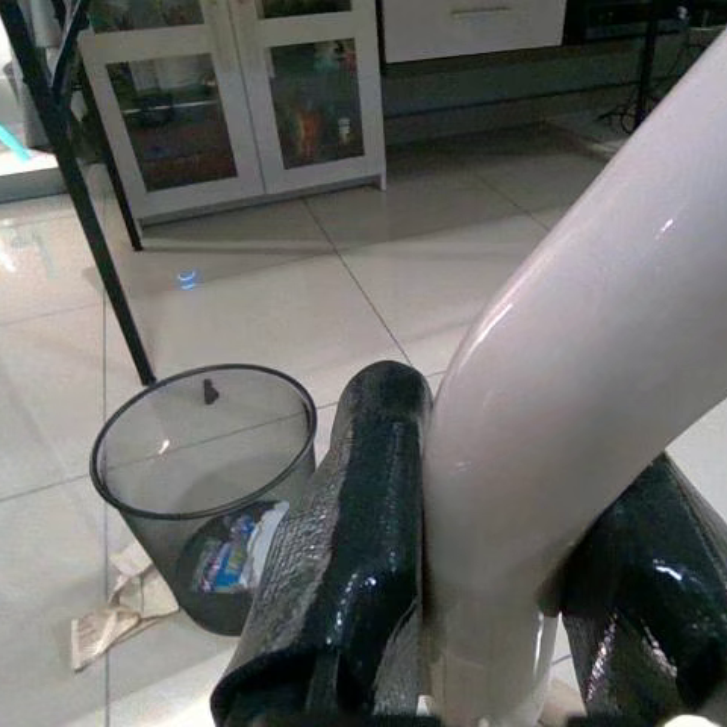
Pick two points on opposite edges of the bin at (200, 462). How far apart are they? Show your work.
Actual size ≈ 24.5 cm
Opposite edges: (155, 564), (245, 365)
Size in the image = √((245 − 155)² + (564 − 365)²) = 218 px
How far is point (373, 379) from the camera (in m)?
0.076
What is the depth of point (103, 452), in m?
0.659
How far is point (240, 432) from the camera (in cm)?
80.6
